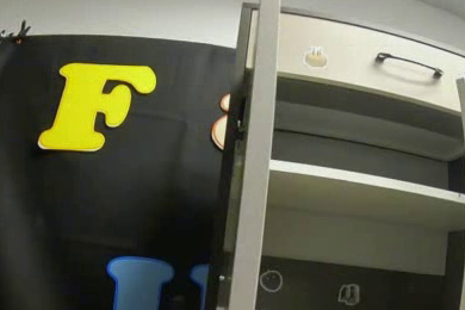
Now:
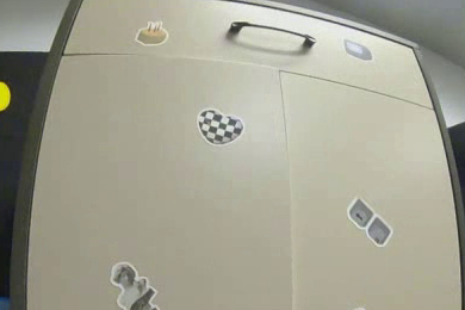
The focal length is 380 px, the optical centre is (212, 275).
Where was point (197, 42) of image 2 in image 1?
[351, 68]
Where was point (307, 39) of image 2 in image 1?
[436, 72]
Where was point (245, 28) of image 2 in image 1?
[388, 58]
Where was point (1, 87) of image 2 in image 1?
[147, 71]
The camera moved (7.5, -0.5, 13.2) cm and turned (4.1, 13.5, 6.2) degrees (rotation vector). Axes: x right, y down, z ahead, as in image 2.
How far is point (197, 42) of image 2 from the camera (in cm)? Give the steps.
In image 1: (351, 68)
Lens distortion: too large to triangulate
Depth by eye ≈ 39.4 cm
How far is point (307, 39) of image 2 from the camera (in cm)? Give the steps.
In image 1: (436, 72)
Lens distortion: too large to triangulate
Depth by eye ≈ 41.9 cm
